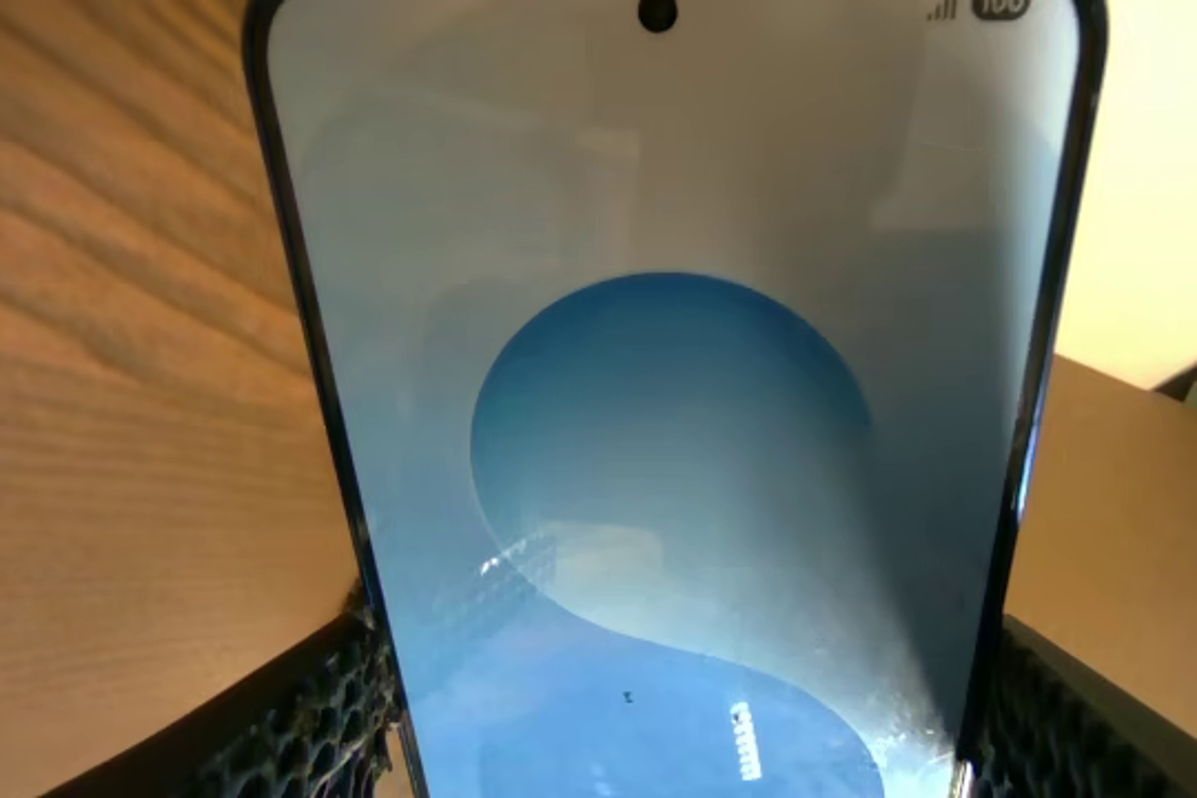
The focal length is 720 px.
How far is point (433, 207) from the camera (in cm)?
7.1
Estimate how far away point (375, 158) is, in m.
0.070
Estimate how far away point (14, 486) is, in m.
0.172
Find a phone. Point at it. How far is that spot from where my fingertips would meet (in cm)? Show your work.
Where the fingertips would meet: pixel (678, 654), depth ≈ 9.5 cm
Phone: pixel (677, 224), depth ≈ 7.1 cm
Ahead = object depth - fingertip depth = 7.1 - 9.5 = -2.4 cm
Right of the fingertips ≈ 0.0 cm
Down from the fingertips ≈ -5.1 cm
Distance = √(ahead² + right² + down²) = √((-2.4)² + 0.0² + (-5.1)²) = 5.6 cm
